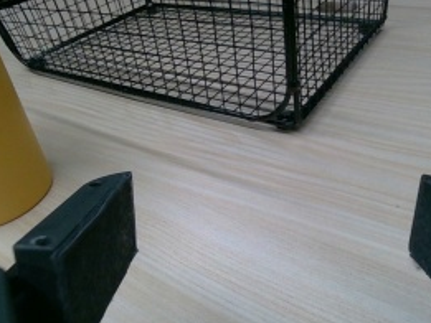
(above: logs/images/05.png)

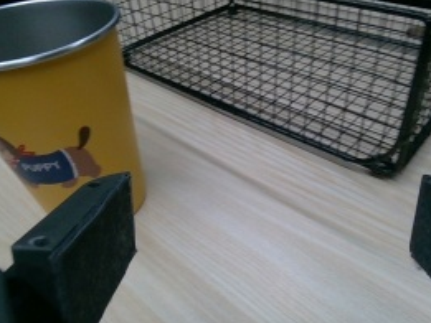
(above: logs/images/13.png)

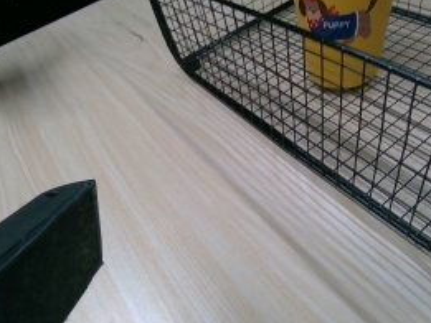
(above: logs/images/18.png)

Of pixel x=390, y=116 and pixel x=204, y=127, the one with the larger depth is pixel x=204, y=127.
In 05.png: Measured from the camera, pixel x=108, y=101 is 12.2 inches away.
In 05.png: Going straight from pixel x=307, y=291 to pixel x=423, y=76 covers 8.1 inches.
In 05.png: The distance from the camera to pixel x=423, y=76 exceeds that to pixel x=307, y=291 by 4.6 inches.
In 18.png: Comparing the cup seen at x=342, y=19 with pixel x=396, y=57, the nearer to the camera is the cup seen at x=342, y=19.
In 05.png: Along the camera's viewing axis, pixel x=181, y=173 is 8.7 inches out.
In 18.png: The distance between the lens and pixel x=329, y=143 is 10.3 inches.
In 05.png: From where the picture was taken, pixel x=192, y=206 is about 7.8 inches away.
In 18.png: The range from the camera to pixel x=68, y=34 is 20.7 inches.
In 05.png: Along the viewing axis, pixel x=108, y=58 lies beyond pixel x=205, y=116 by 4.3 inches.
